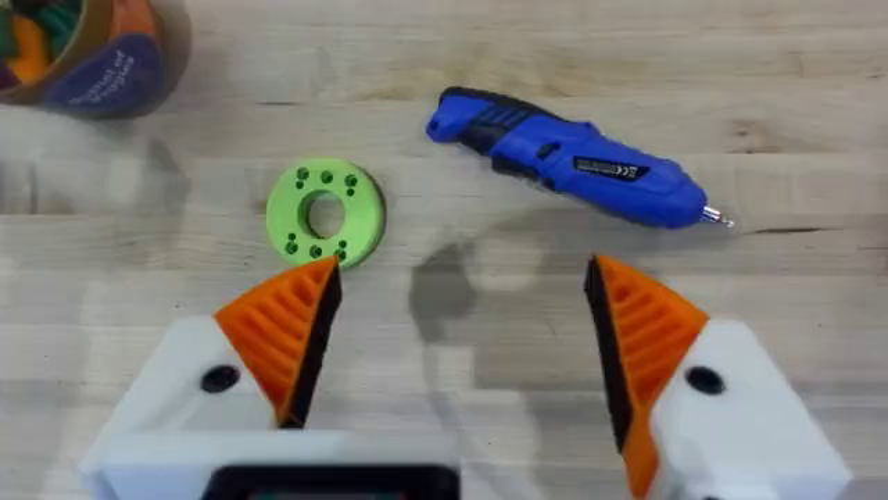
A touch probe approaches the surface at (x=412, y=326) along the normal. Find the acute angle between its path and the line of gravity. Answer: about 0°
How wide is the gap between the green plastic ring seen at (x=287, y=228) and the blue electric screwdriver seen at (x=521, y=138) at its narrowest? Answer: about 55 millimeters
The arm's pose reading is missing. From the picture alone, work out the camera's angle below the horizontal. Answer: about 84°
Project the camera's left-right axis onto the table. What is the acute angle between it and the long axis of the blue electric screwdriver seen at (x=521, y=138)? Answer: about 22°
